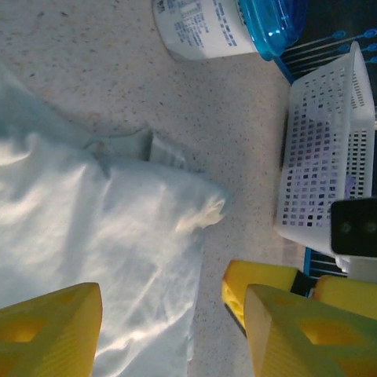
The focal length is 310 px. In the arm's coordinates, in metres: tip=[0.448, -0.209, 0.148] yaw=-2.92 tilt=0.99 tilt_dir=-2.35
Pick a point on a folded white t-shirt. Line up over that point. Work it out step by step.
Folded white t-shirt: at (34, 236)
Going straight down, the gripper lands at: (9, 252)
Error right in the image: about 0.012 m
Error up in the image: about 0.007 m
Image right, in the arm's axes = (cos(yaw), sin(yaw)) = (cos(-2.92), sin(-2.92)) = (-0.976, -0.220)
Image up, in the arm's axes = (-sin(yaw), cos(yaw)) = (0.220, -0.976)
Move = error right * image right + error up * image up = 0.012 * (-0.976, -0.220) + 0.007 * (0.220, -0.976) = (-0.010, -0.009) m
Target = tip + move = (0.448, -0.209) + (-0.010, -0.009) = (0.438, -0.218) m
Distance to move = sqrt((-0.010)^2 + (-0.009)^2) = 0.013 m
Lined up before moving (within 0.02 m)? 0.013 < 0.02, so yes
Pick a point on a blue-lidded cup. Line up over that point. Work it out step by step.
Blue-lidded cup: at (223, 28)
Going straight down, the gripper lands at: (9, 252)
Error right in the image: about 0.135 m
Error up in the image: about 0.156 m
Image right, in the arm's axes = (cos(yaw), sin(yaw)) = (cos(-2.92), sin(-2.92)) = (-0.976, -0.220)
Image up, in the arm's axes = (-sin(yaw), cos(yaw)) = (0.220, -0.976)
Move = error right * image right + error up * image up = 0.135 * (-0.976, -0.220) + 0.156 * (0.220, -0.976) = (-0.097, -0.182) m
Target = tip + move = (0.448, -0.209) + (-0.097, -0.182) = (0.351, -0.391) m
Distance to move = sqrt((-0.097)^2 + (-0.182)^2) = 0.206 m
Lined up before moving (within 0.02 m)? 0.206 >= 0.02, so no
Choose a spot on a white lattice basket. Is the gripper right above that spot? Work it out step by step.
White lattice basket: at (324, 149)
Going straight down, the gripper lands at: (9, 252)
Error right in the image: about 0.425 m
Error up in the image: about 0.091 m
Image right, in the arm's axes = (cos(yaw), sin(yaw)) = (cos(-2.92), sin(-2.92)) = (-0.976, -0.220)
Image up, in the arm's axes = (-sin(yaw), cos(yaw)) = (0.220, -0.976)
Move = error right * image right + error up * image up = 0.425 * (-0.976, -0.220) + 0.091 * (0.220, -0.976) = (-0.395, -0.182) m
Target = tip + move = (0.448, -0.209) + (-0.395, -0.182) = (0.053, -0.391) m
Distance to move = sqrt((-0.395)^2 + (-0.182)^2) = 0.435 m
Lined up (within 0.02 m)? 0.435 >= 0.02, so no
